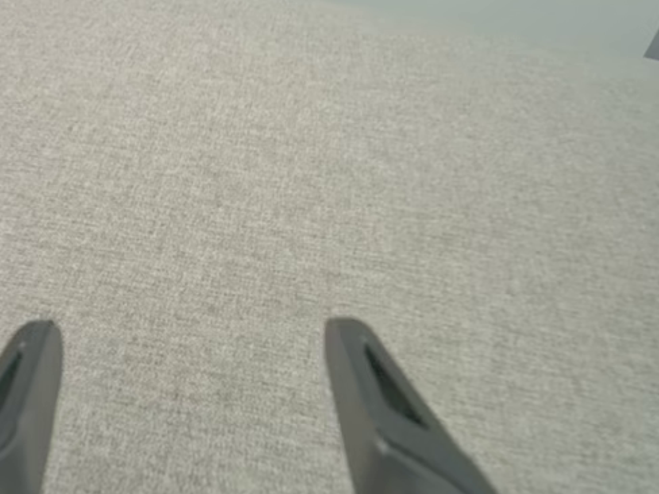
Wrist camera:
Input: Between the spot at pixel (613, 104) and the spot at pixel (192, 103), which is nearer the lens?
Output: the spot at pixel (192, 103)
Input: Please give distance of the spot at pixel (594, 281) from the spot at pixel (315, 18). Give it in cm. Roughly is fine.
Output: 22 centimetres
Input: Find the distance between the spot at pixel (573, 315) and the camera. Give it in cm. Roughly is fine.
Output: 21 centimetres
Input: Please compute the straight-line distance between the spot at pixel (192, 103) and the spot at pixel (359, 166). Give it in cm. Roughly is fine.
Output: 7 centimetres
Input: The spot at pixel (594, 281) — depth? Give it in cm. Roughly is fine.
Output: 22 centimetres
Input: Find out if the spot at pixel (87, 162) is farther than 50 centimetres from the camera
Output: nope
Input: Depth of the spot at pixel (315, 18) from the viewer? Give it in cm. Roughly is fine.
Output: 37 centimetres
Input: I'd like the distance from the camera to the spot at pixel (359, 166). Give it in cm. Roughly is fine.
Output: 25 centimetres
